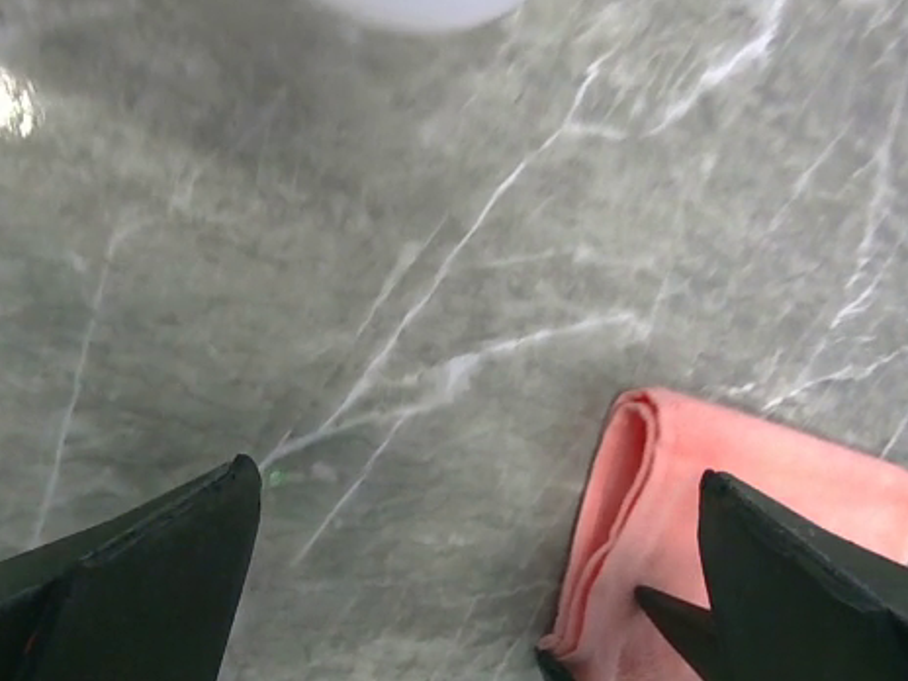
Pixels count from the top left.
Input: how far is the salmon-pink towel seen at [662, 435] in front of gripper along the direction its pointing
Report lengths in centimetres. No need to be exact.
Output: The salmon-pink towel seen at [662, 435] lies ahead of the gripper tips, along the gripper axis, by 10 cm.
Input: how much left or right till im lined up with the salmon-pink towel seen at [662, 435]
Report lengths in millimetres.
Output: Lining my fingers up with the salmon-pink towel seen at [662, 435] takes a sideways move of 66 mm to the right.
